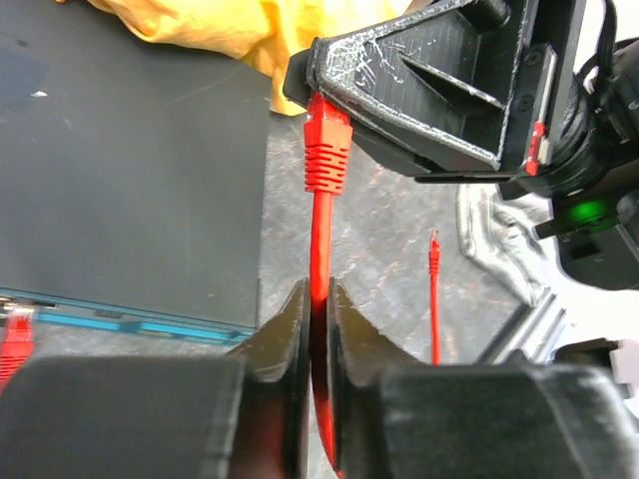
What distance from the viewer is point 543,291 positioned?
0.671m

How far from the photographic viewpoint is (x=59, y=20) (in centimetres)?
30.8

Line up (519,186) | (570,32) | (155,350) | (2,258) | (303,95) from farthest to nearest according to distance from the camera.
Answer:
(155,350) > (519,186) > (2,258) > (570,32) > (303,95)

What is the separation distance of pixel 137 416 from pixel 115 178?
0.947ft

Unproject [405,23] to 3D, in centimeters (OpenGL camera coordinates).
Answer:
(2.6, 7.2, -12.7)

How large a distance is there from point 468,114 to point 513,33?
0.034 meters

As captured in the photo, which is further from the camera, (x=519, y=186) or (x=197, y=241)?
(x=197, y=241)

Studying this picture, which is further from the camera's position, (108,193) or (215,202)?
(215,202)

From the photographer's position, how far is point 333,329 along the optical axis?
0.337 feet

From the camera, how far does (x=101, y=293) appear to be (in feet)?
0.790

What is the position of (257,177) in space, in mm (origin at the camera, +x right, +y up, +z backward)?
(-62, 58, -355)

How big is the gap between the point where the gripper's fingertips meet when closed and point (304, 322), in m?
0.037

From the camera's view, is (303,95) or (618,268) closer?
(303,95)

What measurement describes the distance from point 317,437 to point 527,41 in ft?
1.014

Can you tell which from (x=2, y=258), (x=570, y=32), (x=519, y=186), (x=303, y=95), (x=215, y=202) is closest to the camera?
(x=303, y=95)

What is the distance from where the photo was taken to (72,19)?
315 mm

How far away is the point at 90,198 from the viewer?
26.3cm

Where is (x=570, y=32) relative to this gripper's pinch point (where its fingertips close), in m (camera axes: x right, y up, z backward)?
(0.097, 0.100, -0.001)

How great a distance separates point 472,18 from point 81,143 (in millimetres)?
263

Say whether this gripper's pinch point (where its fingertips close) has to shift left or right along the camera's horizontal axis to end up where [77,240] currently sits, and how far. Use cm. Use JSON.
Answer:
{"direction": "left", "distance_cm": 15.6}

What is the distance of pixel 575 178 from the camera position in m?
0.218

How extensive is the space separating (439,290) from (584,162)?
315 millimetres

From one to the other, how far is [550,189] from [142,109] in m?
0.305

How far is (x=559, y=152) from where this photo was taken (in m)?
0.193

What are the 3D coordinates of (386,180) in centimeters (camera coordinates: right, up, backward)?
(8.6, 8.6, -54.7)

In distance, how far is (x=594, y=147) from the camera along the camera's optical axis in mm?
208

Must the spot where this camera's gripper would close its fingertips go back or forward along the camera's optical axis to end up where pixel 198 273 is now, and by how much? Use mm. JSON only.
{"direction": "forward", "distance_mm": 134}
